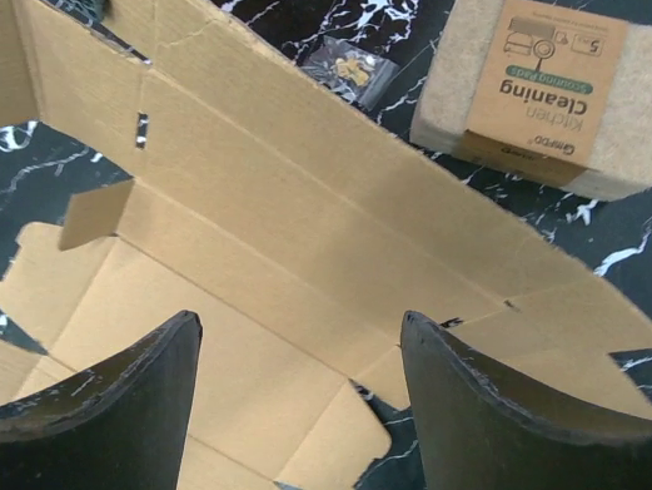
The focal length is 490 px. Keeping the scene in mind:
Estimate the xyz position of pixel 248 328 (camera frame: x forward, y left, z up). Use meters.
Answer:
(0.311, 0.050, -0.054)

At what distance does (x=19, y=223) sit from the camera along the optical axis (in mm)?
379

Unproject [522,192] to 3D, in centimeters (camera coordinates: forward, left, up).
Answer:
(35.1, -13.8, 3.7)

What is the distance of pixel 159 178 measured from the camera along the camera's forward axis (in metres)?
0.244

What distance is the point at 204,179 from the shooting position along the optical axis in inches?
9.03

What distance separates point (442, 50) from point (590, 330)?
0.672 feet

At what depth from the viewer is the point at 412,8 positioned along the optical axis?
0.383 m

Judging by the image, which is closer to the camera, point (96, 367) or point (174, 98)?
point (96, 367)

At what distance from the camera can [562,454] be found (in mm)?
57

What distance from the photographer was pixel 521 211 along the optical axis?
0.348m

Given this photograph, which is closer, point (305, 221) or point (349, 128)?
point (349, 128)

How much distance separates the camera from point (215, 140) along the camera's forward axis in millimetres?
203

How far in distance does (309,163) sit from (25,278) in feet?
0.708

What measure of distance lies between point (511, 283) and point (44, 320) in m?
0.275

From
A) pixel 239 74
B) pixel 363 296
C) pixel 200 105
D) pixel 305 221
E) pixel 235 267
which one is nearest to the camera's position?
pixel 239 74

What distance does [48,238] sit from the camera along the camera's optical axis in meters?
0.292

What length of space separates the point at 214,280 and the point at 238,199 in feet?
0.270

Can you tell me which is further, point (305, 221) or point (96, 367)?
point (305, 221)

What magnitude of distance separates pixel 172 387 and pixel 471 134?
0.256 metres

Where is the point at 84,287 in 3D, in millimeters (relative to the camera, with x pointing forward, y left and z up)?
(297, 150, -26)

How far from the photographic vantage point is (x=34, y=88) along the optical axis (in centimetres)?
20.6

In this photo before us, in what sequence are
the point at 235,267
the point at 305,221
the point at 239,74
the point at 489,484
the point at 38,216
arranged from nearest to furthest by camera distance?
the point at 489,484
the point at 239,74
the point at 305,221
the point at 235,267
the point at 38,216

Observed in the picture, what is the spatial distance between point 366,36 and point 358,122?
248 mm
